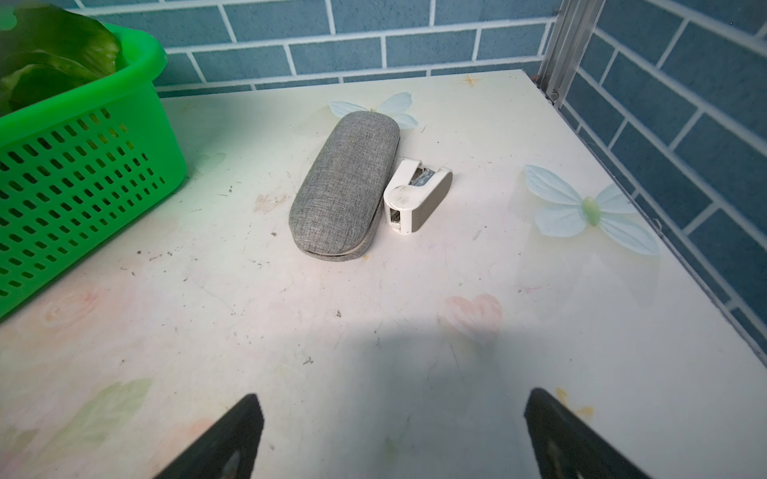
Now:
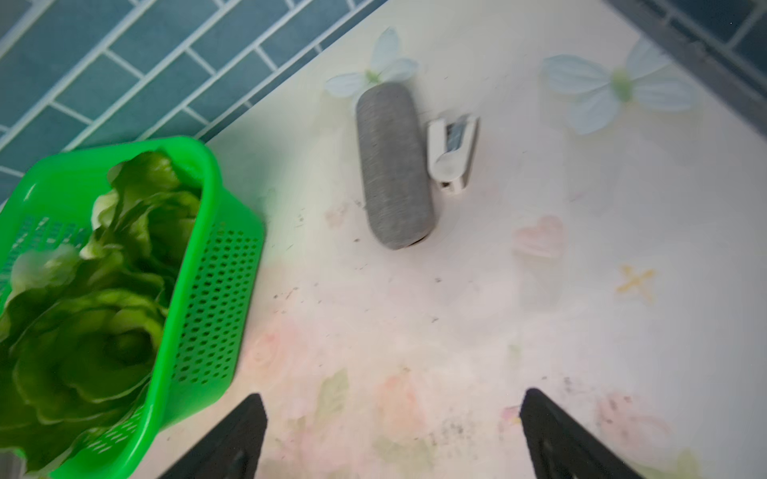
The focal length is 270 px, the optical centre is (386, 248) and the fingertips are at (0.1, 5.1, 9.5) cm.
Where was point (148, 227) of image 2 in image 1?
[23, 77]
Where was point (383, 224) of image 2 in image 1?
[305, 214]
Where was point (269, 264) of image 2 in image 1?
[161, 216]
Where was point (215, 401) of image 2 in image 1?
out of view
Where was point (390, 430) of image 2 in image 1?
out of view
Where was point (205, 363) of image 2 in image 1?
out of view
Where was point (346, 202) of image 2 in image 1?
[287, 195]
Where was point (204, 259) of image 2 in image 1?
[60, 139]
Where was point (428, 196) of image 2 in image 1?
[371, 217]
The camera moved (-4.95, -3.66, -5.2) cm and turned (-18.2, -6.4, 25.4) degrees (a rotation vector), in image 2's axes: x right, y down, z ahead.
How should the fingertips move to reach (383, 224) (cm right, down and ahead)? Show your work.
In image 1: (305, 214)
Lens distortion: small
With the camera's turn undone = (305, 214) rotated by (18.2, 6.4, -25.4) degrees = (305, 160)
Shift in x = 305 - 383 = -78 px
Pixels from centre = 305 - 386 = -81 px
Depth = (focal length · move right - pixels from centre · move ahead) / shift = (270 · (-4.95) - (-81) · (-5.2)) / (-78) = (-1336.5 - 421.2) / (-78) = -1757.7 / (-78) = 22.5 cm
Right of the camera = (x - centre x) · depth / focal length = (383 - 386) · 22.5 / 270 = -0.2 cm
Down from the camera = (y - centre y) · depth / focal length = (224 - 248) · 22.5 / 270 = -2.0 cm
Offset = (right, down, depth) - fingertips = (-0.2, -2.0, 22.5) - (0.1, 5.1, 9.5) = (-0.3, -7.1, 13.0) cm
Between the fingers? no
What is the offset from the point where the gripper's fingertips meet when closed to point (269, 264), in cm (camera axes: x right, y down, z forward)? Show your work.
In image 1: (161, 216)
Lens distortion: small
With the camera's turn undone = (161, 216) rotated by (18.2, 6.4, -25.4) degrees = (191, 225)
Shift in x = 191 - 269 = -78 px
Pixels from centre = 191 - 386 = -195 px
Depth = (focal length · move right - pixels from centre · move ahead) / shift = (270 · (-4.95) - (-195) · (-5.2)) / (-78) = (-1336.5 - 1014) / (-78) = -2350.5 / (-78) = 30.1 cm
Right of the camera ≈ -13.2 cm
Down from the camera ≈ 1.7 cm
Offset = (right, down, depth) - fingertips = (-13.2, 1.7, 30.1) - (0.1, 5.1, 9.5) = (-13.3, -3.4, 20.6) cm
Between the fingers? no
